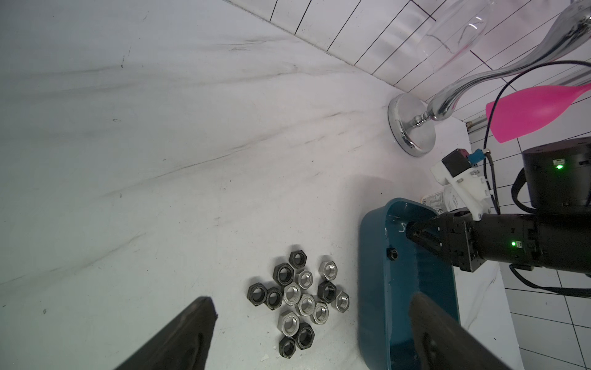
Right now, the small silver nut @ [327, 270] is 22.4 centimetres from the gripper tips.
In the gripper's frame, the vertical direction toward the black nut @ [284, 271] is down.
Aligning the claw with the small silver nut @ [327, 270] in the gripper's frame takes 3.6 centimetres right and 15.5 centimetres down.
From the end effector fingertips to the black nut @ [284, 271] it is 19.0 centimetres.
